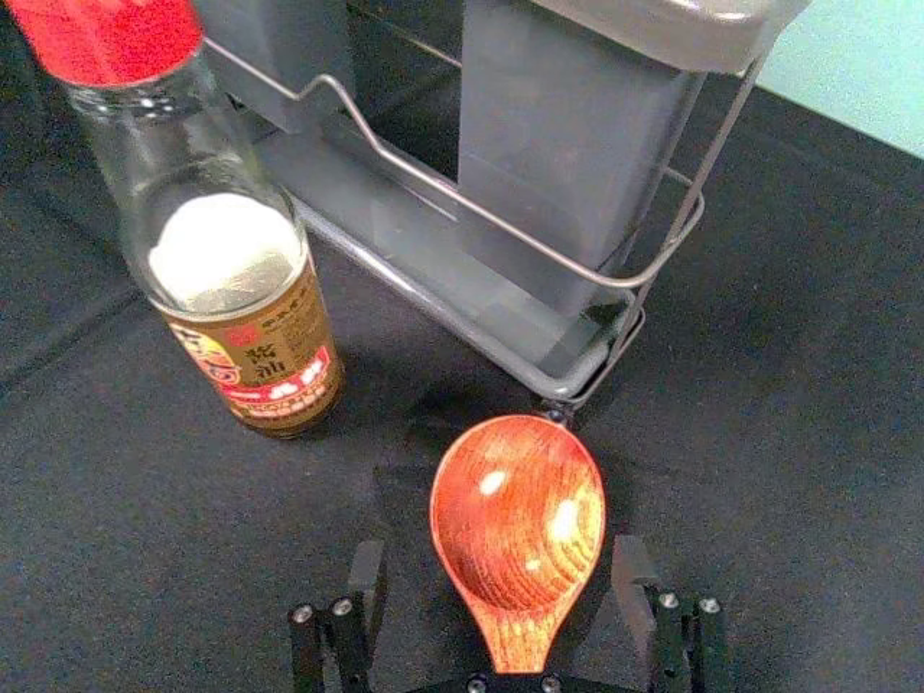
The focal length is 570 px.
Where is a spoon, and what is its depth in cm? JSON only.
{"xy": [520, 523], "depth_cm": 20.2}
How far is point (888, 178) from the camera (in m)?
0.328
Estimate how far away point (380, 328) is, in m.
0.251
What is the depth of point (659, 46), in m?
0.114
